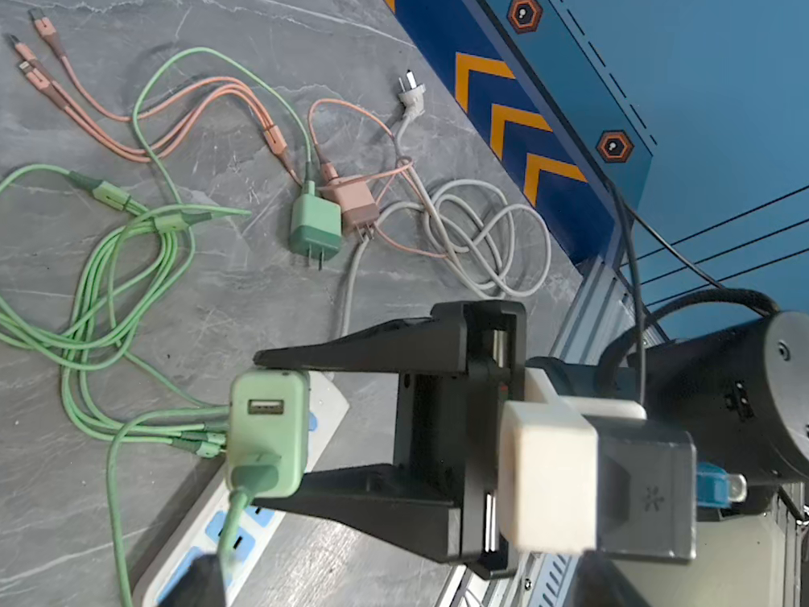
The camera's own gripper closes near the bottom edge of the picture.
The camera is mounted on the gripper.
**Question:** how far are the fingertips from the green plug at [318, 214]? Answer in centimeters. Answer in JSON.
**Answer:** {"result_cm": 41.1}

